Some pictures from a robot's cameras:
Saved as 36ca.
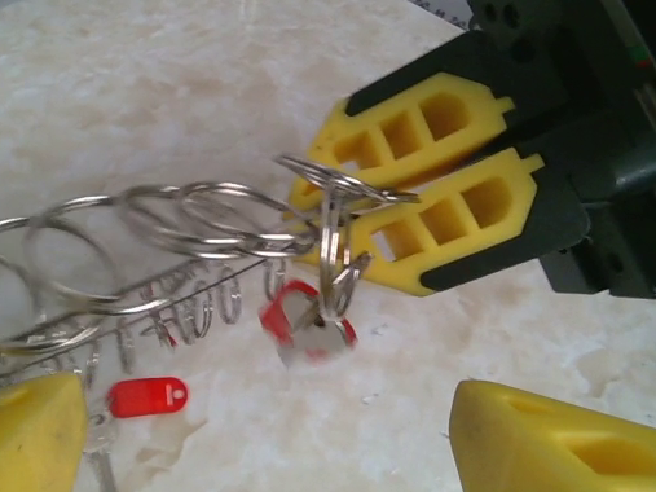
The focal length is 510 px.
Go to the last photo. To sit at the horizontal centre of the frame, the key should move right.
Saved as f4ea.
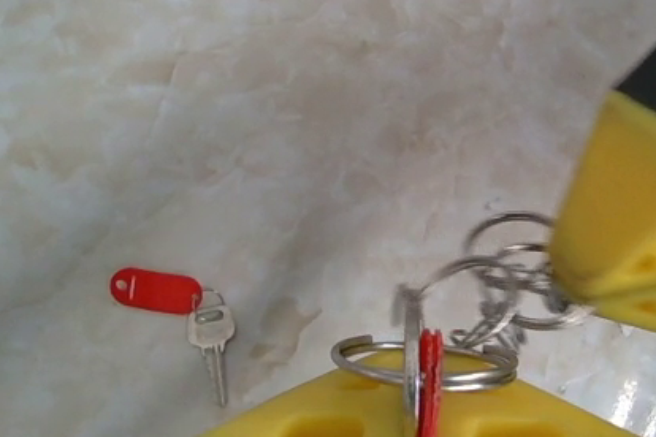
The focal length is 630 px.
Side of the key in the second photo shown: left.
